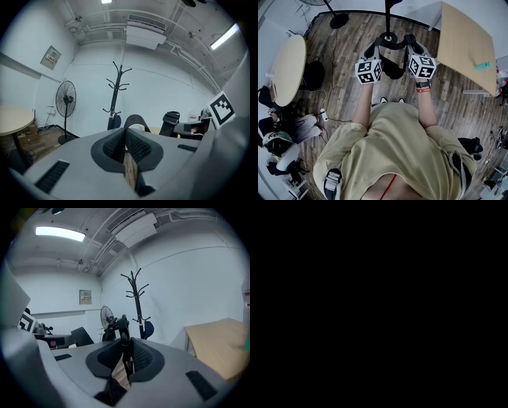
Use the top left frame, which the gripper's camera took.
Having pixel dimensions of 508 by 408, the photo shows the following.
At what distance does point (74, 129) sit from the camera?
131.7 cm

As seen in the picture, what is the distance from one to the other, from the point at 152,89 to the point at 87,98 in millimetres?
1750

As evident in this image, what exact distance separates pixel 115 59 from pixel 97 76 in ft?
2.514

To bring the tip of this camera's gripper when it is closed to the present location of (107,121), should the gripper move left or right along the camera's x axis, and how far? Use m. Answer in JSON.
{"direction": "left", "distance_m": 0.427}

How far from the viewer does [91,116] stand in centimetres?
136.8

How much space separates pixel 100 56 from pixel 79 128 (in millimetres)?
2298

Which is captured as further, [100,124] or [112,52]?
[112,52]

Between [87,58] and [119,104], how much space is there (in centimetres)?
192.7

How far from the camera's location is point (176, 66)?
1.640 meters

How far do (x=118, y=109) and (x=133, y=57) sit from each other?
162.0 cm

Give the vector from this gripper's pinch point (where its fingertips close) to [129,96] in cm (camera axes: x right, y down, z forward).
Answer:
(11.6, -13.9, 134.2)

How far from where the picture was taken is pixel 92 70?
5.012 ft

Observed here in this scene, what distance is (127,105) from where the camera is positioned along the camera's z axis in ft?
4.655

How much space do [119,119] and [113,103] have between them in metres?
0.245

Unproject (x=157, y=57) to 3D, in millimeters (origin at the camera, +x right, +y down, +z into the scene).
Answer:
(1139, -1471, 1648)

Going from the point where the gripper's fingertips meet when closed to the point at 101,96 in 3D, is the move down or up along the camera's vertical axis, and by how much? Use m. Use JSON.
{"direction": "up", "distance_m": 0.141}

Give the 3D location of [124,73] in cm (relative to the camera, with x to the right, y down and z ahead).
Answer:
(-0.2, -68.9, 153.1)

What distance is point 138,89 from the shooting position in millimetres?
1484

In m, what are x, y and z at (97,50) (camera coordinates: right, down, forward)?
(-0.943, -1.693, 1.617)

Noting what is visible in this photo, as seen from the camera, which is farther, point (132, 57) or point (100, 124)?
point (132, 57)

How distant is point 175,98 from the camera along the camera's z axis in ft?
4.928

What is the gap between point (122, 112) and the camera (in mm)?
1389

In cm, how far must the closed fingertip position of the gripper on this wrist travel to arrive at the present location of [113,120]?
74.2

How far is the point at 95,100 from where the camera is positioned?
1.417 meters
